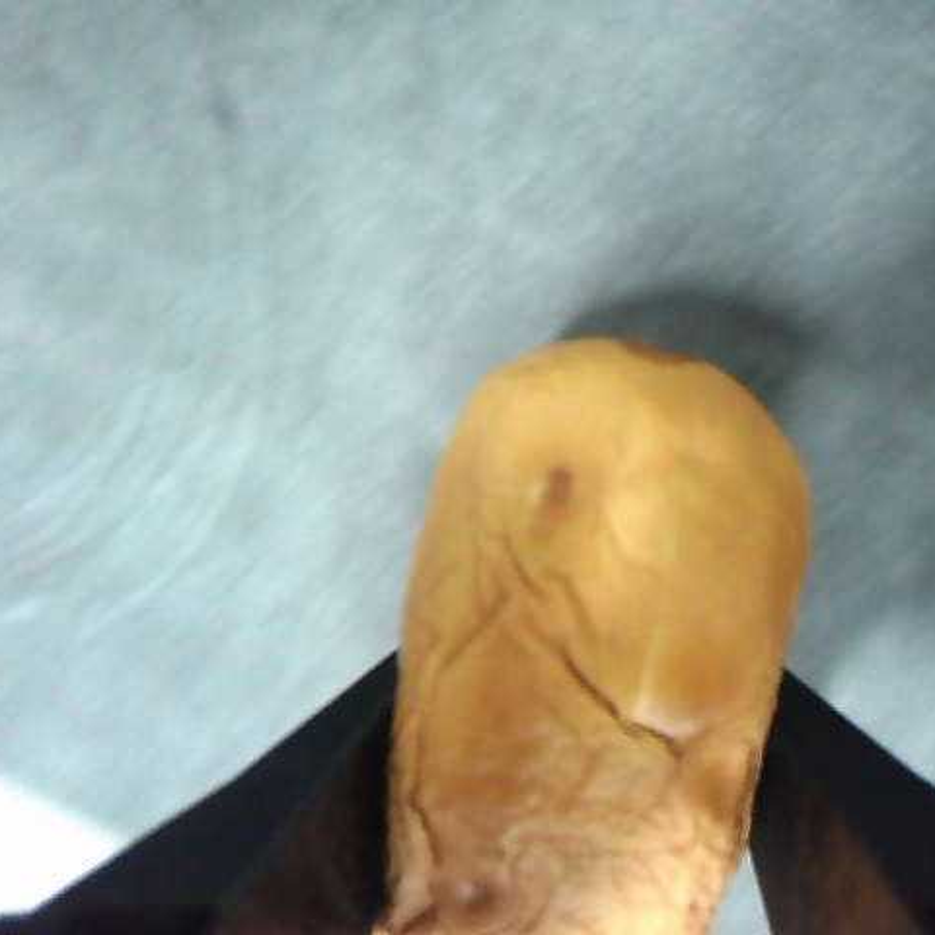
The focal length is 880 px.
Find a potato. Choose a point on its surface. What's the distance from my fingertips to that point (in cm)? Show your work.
Where the fingertips would meet: pixel (572, 675), depth ≈ 12.3 cm
Potato: pixel (598, 565), depth ≈ 9.1 cm
Forward = object depth − fingertip depth = 9.1 − 12.3 = -3.2 cm
Right of the fingertips ≈ 0.3 cm
Down from the fingertips ≈ -1.9 cm
Distance = √(forward² + right² + down²) = √((-3.2)² + 0.3² + (-1.9)²) = 3.7 cm
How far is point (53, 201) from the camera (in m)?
0.141
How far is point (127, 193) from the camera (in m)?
0.138
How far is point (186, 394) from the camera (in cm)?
14.5
